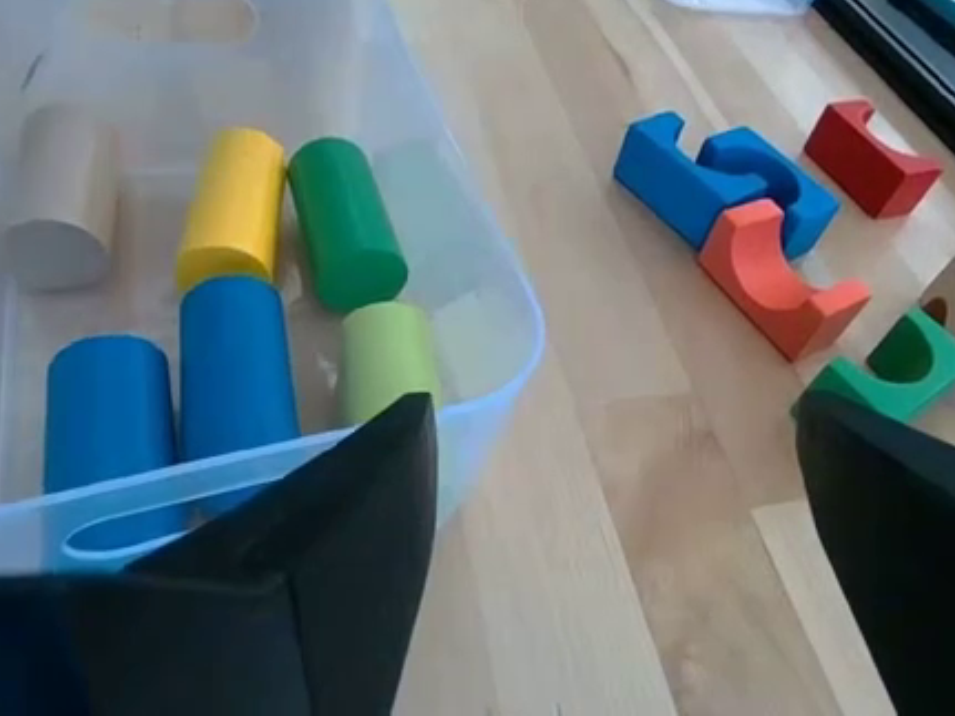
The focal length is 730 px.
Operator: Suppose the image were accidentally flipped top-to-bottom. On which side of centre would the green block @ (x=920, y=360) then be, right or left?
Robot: right
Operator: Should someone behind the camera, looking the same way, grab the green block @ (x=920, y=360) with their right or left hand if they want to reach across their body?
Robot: left
